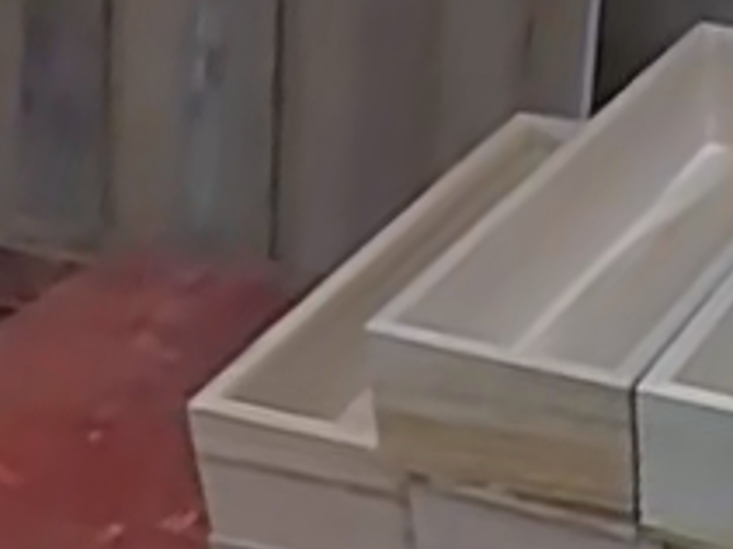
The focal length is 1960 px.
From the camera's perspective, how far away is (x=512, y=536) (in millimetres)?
709

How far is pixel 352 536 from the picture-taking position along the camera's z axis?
0.760 metres

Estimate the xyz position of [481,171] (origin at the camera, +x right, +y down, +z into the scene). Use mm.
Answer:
(54, -48, 930)

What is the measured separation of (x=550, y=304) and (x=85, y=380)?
512 mm

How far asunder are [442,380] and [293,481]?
0.362 ft

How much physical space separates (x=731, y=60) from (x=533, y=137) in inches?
5.05

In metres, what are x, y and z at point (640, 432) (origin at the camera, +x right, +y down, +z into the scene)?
(0.090, 0.052, 0.640)

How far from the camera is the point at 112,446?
1.181m

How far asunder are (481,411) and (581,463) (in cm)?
4.1

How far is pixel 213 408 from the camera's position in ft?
2.564

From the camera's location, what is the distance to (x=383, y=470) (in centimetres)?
73.0

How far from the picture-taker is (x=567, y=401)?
0.650 meters

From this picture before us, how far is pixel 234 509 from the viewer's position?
80.1 centimetres

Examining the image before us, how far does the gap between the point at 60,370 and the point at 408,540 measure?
0.545 m

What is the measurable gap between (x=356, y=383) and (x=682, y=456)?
14.0cm

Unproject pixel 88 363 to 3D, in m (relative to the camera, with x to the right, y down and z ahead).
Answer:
(-0.174, 0.056, 1.256)

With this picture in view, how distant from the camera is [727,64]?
0.854 meters

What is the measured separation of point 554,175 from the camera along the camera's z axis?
80.3 cm
